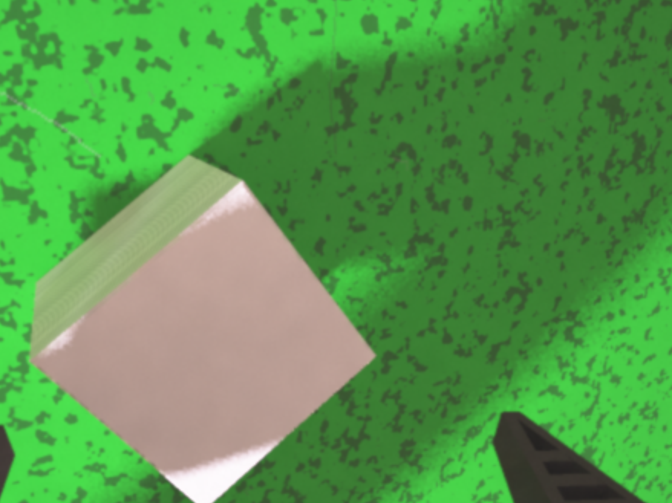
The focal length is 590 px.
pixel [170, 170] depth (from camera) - 6.6 inches.
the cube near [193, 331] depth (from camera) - 4.9 inches.
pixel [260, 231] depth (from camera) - 5.0 inches.
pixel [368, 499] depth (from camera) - 9.3 inches.
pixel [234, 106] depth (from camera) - 6.9 inches.
